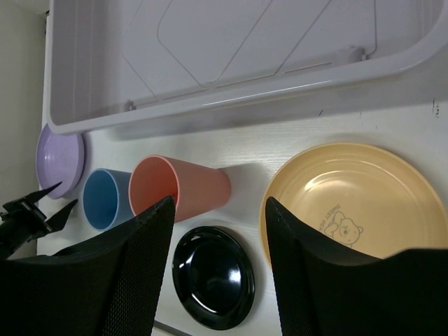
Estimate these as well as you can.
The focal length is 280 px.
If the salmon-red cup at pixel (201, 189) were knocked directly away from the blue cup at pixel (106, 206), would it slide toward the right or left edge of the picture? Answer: Right
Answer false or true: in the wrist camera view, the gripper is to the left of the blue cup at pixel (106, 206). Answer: False
